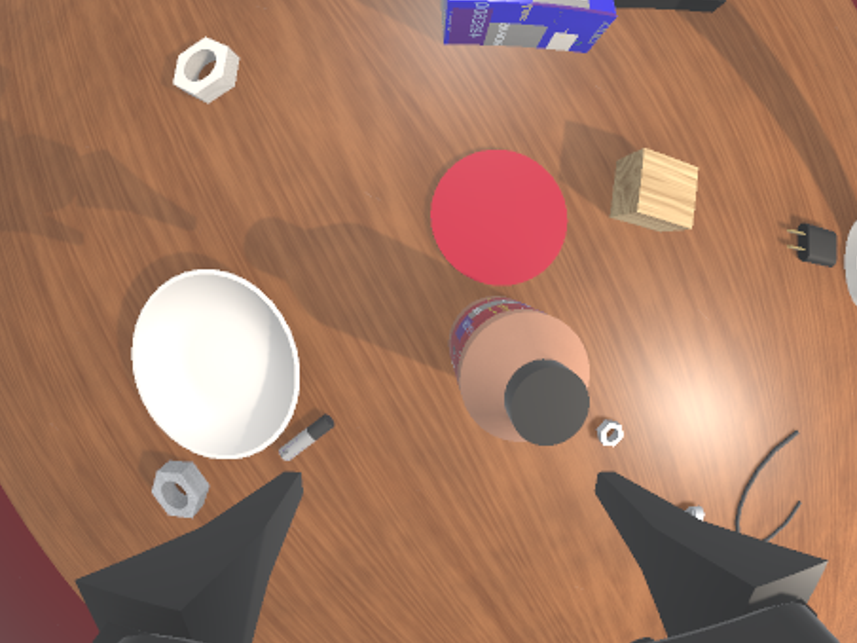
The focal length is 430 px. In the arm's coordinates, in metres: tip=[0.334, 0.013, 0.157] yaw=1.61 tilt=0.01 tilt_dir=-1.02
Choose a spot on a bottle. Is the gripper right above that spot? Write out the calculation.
Bottle: at (518, 353)
Spot straight below the gripper: (435, 353)
Gap right in the picture ≈ 0.029 m
Gap up in the picture ≈ 0.023 m
Picture right, in the arm's axes = (cos(yaw), sin(yaw)) = (cos(1.61), sin(1.61)) = (-0.039, 0.999)
Picture up, in the arm's axes = (-sin(yaw), cos(yaw)) = (-0.999, -0.039)
Move = gap right × picture right + gap up × picture up = 0.029 × (-0.039, 0.999) + 0.023 × (-0.999, -0.039) = (-0.024, 0.028) m
Target = tip + move = (0.334, 0.013) + (-0.024, 0.028) = (0.310, 0.041) m
Distance to move = √((-0.024)² + 0.028²) = 0.037 m
Lined up (within 0.02 m)? 0.037 ≥ 0.02, so no
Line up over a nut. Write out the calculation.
Nut: at (613, 437)
Spot straight below the gripper: (435, 353)
Gap right in the picture ≈ 0.128 m
Gap up in the picture ≈ -0.057 m
Picture right, in the arm's axes = (cos(yaw), sin(yaw)) = (cos(1.61), sin(1.61)) = (-0.039, 0.999)
Picture up, in the arm's axes = (-sin(yaw), cos(yaw)) = (-0.999, -0.039)
Move = gap right × picture right + gap up × picture up = 0.128 × (-0.039, 0.999) + (-0.057) × (-0.999, -0.039) = (0.052, 0.130) m
Target = tip + move = (0.334, 0.013) + (0.052, 0.130) = (0.386, 0.143) m
Distance to move = √(0.052² + 0.130²) = 0.140 m
Lined up to begin with (within 0.02 m)? 0.140 ≥ 0.02, so no
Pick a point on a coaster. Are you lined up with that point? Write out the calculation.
Coaster: at (499, 217)
Spot straight below the gripper: (435, 353)
Gap right in the picture ≈ 0.037 m
Gap up in the picture ≈ 0.087 m
Picture right, in the arm's axes = (cos(yaw), sin(yaw)) = (cos(1.61), sin(1.61)) = (-0.039, 0.999)
Picture up, in the arm's axes = (-sin(yaw), cos(yaw)) = (-0.999, -0.039)
Move = gap right × picture right + gap up × picture up = 0.037 × (-0.039, 0.999) + 0.087 × (-0.999, -0.039) = (-0.088, 0.034) m
Target = tip + move = (0.334, 0.013) + (-0.088, 0.034) = (0.246, 0.047) m
Distance to move = √((-0.088)² + 0.034²) = 0.094 m
Lined up (within 0.02 m)? 0.094 ≥ 0.02, so no
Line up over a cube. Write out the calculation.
Cube: at (655, 192)
Spot straight below the gripper: (435, 353)
Gap right in the picture ≈ 0.124 m
Gap up in the picture ≈ 0.106 m
Picture right, in the arm's axes = (cos(yaw), sin(yaw)) = (cos(1.61), sin(1.61)) = (-0.039, 0.999)
Picture up, in the arm's axes = (-sin(yaw), cos(yaw)) = (-0.999, -0.039)
Move = gap right × picture right + gap up × picture up = 0.124 × (-0.039, 0.999) + 0.106 × (-0.999, -0.039) = (-0.111, 0.120) m
Target = tip + move = (0.334, 0.013) + (-0.111, 0.120) = (0.223, 0.133) m
Distance to move = √((-0.111)² + 0.120²) = 0.163 m
Lined up to begin with (within 0.02 m)? 0.163 ≥ 0.02, so no
